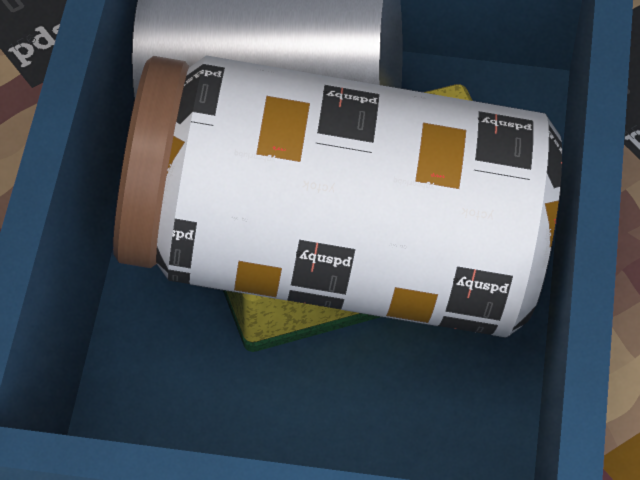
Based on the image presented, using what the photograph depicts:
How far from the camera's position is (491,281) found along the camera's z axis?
0.68 m

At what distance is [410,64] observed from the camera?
2.837 ft

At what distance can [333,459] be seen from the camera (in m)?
0.75

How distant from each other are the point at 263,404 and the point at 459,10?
19.3 centimetres

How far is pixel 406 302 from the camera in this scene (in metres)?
0.69

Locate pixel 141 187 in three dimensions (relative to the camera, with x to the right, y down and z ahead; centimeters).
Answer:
(-5.9, -1.7, 67.7)

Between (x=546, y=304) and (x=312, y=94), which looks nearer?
(x=312, y=94)

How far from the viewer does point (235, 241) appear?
0.68m

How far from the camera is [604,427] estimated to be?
625 mm

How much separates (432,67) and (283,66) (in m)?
0.14

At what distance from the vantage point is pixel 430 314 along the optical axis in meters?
0.70

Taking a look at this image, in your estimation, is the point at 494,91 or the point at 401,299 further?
the point at 494,91

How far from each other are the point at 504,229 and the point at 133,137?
127mm

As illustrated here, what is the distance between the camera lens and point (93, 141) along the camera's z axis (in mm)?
736

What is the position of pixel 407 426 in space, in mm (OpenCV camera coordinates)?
(33, 70, 760)

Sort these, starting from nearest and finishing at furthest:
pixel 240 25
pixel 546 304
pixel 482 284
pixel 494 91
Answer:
pixel 482 284
pixel 240 25
pixel 546 304
pixel 494 91

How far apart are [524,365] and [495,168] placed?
12.2 cm
